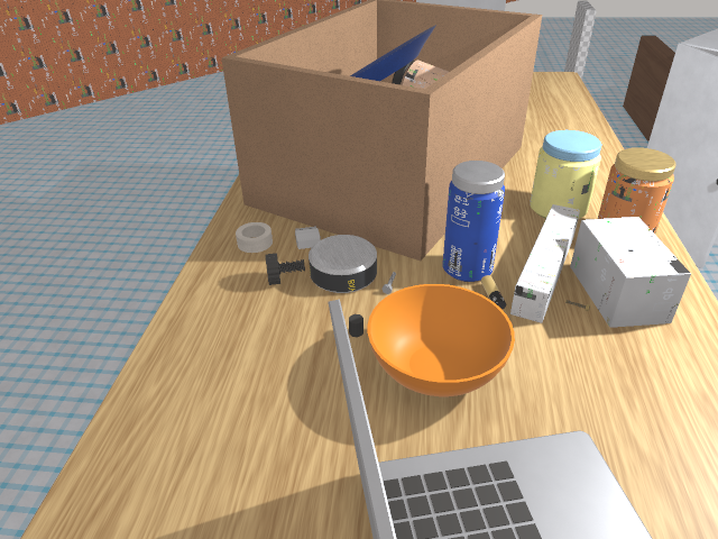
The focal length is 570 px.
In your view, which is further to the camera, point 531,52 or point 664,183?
point 531,52

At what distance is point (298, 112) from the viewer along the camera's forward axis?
72.8 cm

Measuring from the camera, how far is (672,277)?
0.606 meters

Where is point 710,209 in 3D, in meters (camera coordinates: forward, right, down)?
(1.866, 1.129, -0.193)

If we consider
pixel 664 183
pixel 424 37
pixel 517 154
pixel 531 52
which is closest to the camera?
pixel 664 183

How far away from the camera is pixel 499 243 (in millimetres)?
781

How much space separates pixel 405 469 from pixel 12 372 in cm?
152.5

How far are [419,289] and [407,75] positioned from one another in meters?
0.404

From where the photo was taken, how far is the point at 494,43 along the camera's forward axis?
0.774 m

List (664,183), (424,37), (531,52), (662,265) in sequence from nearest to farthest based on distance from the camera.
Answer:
(662,265) → (664,183) → (424,37) → (531,52)

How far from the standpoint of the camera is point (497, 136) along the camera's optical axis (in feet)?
2.891

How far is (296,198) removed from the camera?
0.811 meters

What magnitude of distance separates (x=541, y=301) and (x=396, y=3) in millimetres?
625

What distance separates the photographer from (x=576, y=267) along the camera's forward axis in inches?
28.22

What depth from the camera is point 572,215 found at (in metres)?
0.754

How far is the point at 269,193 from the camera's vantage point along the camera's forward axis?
83.5 centimetres

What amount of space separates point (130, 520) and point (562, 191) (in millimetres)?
645

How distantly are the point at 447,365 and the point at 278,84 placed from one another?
1.323ft

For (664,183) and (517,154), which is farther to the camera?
(517,154)

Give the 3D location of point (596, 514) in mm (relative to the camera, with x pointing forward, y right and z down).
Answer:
(452, 185, 191)

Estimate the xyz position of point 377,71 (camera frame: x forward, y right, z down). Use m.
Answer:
(0.758, 0.024, -0.261)

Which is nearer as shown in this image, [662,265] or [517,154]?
[662,265]

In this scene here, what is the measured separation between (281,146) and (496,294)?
1.133ft
